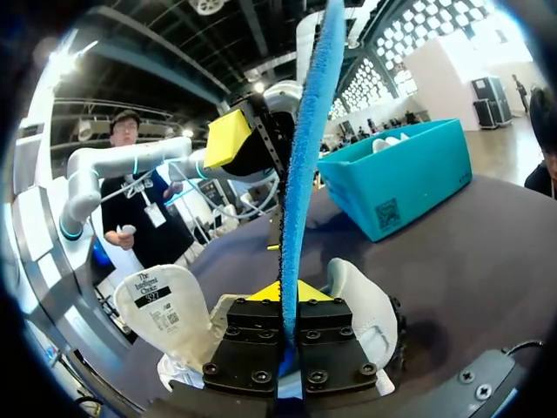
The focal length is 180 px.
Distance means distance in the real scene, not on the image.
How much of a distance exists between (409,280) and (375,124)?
751.9 cm

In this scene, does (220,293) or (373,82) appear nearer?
(220,293)

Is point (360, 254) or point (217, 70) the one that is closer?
point (360, 254)

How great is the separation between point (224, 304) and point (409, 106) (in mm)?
7330

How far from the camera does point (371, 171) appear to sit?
250 mm

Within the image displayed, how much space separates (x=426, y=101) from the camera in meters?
3.721

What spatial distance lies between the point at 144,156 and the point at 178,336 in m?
0.599

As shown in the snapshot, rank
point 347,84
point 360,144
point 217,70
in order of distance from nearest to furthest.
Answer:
point 360,144 → point 217,70 → point 347,84

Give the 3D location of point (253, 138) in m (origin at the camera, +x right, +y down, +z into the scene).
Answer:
(-0.048, -0.099, 0.221)

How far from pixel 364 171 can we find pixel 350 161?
375 millimetres

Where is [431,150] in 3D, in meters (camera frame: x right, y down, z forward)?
(0.247, -0.113, 0.238)

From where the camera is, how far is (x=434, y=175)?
0.826 feet

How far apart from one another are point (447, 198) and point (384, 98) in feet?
24.408

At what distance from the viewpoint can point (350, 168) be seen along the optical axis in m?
0.253

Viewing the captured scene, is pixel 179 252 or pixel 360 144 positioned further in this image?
pixel 179 252

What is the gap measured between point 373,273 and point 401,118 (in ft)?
23.986

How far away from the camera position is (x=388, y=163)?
0.247m

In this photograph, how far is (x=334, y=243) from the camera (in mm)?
356

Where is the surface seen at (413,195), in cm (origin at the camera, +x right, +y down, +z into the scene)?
(21.0, -3.2, 26.2)

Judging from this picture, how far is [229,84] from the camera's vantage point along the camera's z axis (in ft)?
16.124

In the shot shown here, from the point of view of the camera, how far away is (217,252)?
2.270ft

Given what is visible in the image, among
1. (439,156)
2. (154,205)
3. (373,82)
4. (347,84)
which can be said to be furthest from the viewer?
(347,84)

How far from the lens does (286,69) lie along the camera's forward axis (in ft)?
16.352
